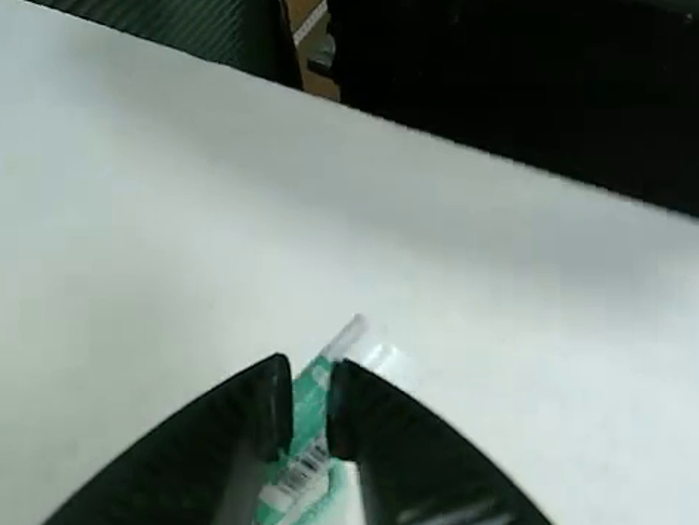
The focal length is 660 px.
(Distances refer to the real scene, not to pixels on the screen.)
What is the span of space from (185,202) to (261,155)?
6.5 cm

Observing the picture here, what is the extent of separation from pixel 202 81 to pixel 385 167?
0.16 meters

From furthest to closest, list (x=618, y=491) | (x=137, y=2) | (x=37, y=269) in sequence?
1. (x=137, y=2)
2. (x=37, y=269)
3. (x=618, y=491)

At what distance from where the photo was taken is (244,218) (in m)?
0.45

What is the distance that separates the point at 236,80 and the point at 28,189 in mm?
172

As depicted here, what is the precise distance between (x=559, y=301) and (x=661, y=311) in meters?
0.06

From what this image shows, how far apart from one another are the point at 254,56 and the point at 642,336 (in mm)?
971

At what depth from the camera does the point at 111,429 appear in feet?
1.23

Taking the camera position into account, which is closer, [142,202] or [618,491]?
[618,491]

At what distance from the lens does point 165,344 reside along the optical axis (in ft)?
1.32

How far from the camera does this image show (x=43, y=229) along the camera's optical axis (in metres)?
0.45

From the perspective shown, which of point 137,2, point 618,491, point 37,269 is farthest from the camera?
point 137,2

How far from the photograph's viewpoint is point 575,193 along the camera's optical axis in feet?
1.50

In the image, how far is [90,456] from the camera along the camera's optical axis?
1.200 feet

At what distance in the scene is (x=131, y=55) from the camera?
533mm

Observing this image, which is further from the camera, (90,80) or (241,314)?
(90,80)

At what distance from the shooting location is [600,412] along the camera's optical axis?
37.7 cm

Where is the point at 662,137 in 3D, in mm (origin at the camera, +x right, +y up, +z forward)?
(219, 87, 471)

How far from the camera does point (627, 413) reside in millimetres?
376

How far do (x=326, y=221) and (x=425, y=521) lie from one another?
363mm

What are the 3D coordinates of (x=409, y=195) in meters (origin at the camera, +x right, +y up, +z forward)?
(0.041, 0.046, 0.459)

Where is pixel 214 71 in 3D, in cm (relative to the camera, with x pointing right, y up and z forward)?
(-10.6, 15.0, 52.3)

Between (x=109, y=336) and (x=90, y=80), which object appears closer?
(x=109, y=336)
